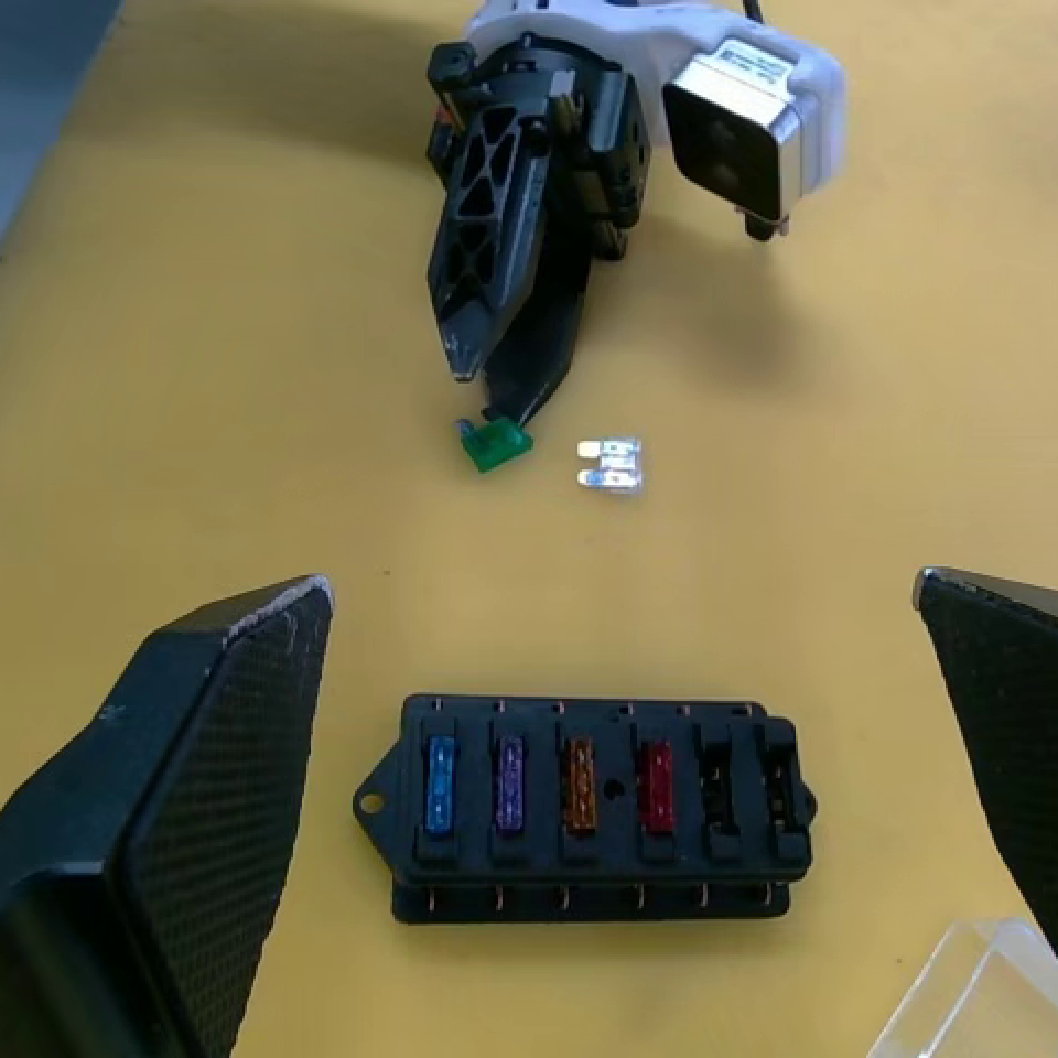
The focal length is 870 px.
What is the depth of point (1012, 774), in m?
0.084
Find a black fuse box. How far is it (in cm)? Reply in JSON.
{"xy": [594, 805], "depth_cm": 18.6}
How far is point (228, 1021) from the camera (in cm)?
7.0
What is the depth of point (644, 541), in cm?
24.5
